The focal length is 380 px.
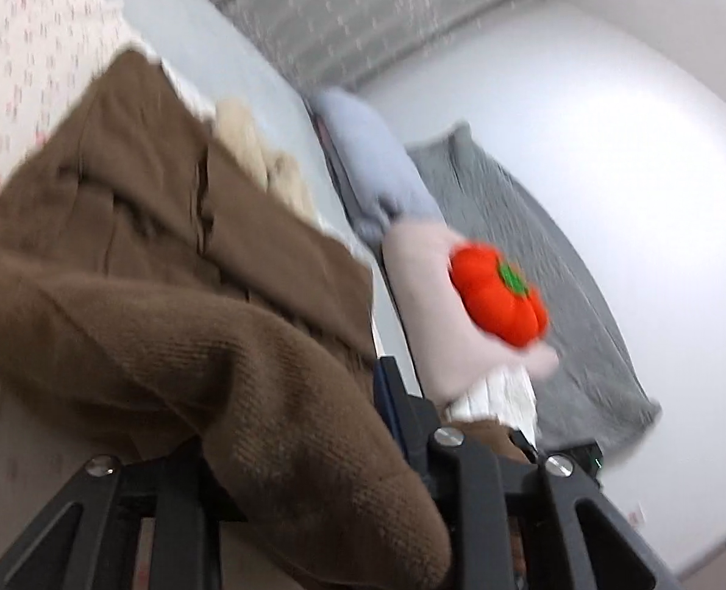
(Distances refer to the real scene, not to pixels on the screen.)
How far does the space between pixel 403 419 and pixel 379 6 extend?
2545 mm

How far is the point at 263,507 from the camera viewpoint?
0.06m

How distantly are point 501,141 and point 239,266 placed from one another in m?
1.78

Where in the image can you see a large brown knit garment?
(150,279)

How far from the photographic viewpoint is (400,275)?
1.00m

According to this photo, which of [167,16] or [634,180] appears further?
[634,180]

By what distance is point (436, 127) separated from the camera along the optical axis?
1970mm

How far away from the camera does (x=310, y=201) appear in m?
0.57

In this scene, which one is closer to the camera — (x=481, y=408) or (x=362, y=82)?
(x=481, y=408)

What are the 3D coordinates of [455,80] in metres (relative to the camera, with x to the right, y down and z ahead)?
(0.601, -1.321, 2.034)

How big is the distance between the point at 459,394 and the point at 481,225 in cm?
92.4

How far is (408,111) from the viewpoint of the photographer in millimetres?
2117

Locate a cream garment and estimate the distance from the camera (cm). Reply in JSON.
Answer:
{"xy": [259, 151], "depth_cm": 48.1}

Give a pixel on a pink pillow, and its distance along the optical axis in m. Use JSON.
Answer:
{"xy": [436, 303], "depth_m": 0.914}

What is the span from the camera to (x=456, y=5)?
1931mm

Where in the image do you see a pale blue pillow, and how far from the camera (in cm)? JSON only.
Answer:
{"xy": [375, 163], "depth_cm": 106.8}

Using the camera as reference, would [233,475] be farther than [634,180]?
No

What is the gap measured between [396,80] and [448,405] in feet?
7.38

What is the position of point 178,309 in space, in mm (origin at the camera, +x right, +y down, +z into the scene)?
(-41, 3, 77)

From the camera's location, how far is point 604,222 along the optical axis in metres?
1.32

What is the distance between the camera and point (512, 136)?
169.8 centimetres

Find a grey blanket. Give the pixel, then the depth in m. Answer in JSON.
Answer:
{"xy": [528, 255], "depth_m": 1.384}

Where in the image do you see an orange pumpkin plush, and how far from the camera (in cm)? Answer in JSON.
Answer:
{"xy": [503, 291], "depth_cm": 92.7}
